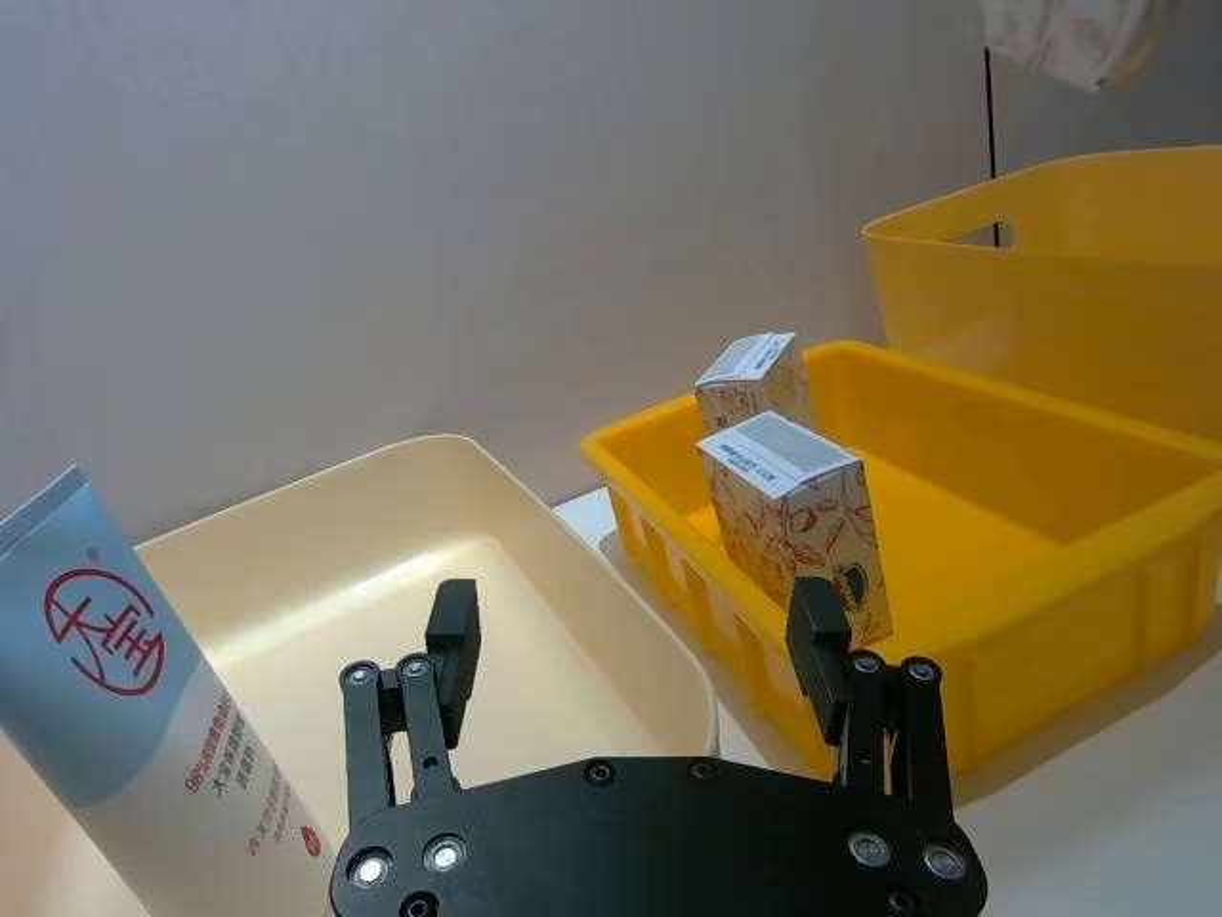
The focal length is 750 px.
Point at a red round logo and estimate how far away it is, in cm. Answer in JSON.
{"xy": [100, 619], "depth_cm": 19.8}
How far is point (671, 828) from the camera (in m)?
0.115
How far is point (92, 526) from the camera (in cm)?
21.1
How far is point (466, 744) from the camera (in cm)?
32.2
